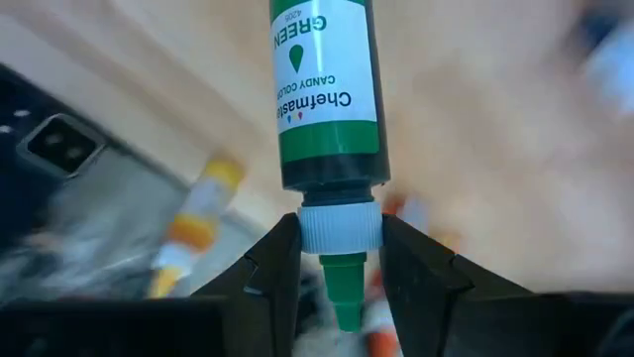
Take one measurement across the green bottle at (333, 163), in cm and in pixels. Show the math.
Real size ≈ 3.4 cm
Opposite edges: (280, 168), (389, 159)
Apparent size = sqrt((389 - 280)^2 + (168 - 159)^2) = 109 px
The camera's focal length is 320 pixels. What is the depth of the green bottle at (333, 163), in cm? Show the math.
Distance from the camera = focal length * real size / apparent size = 320 * 3.4 / 109 = 10.0 cm
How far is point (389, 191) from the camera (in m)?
0.252
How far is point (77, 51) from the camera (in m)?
0.221
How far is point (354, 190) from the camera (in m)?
0.098
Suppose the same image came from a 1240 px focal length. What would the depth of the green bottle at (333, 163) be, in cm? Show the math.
Distance from the camera = focal length * real size / apparent size = 1240 * 3.4 / 109 = 38.7 cm
